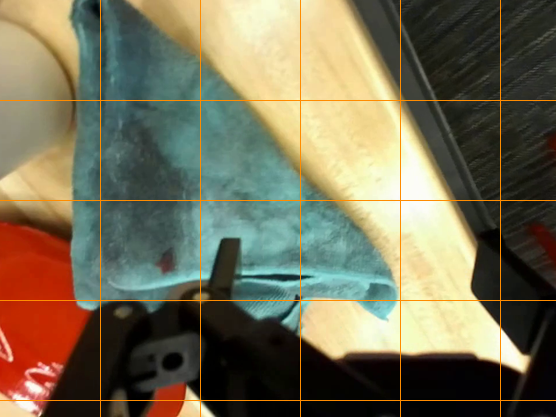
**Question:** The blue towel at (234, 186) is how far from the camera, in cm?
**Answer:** 24.5 centimeters

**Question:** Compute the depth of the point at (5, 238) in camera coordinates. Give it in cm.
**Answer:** 32.1 centimeters

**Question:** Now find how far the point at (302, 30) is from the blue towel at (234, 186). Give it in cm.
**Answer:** 9.2 centimeters

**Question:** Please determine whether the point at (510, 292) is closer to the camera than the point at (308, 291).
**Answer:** yes

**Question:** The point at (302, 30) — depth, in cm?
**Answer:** 22.4 centimeters

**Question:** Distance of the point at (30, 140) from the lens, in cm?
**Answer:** 24.3 centimeters

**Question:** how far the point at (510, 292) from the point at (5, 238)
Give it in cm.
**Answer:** 33.6 centimeters

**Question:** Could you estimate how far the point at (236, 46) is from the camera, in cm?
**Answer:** 23.4 centimeters

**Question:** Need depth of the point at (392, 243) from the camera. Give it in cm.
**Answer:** 26.7 centimeters

